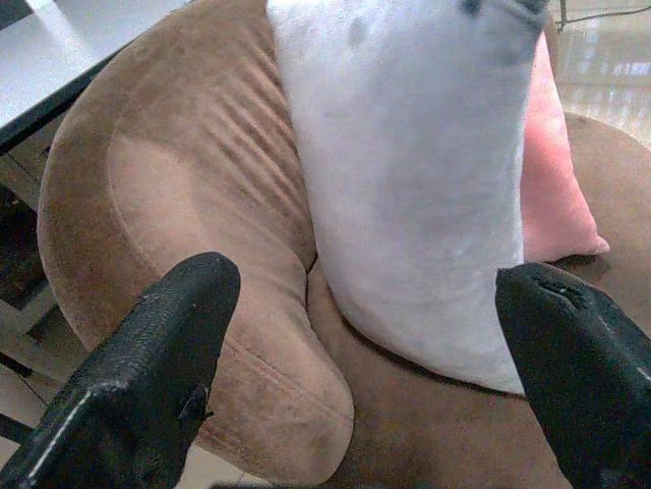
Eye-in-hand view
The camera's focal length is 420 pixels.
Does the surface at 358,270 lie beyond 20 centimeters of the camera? Yes.
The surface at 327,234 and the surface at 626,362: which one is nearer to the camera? The closer one is the surface at 626,362.
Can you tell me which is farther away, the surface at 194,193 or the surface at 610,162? The surface at 610,162 is farther.
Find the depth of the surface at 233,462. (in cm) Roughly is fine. I'd say 34 centimeters.
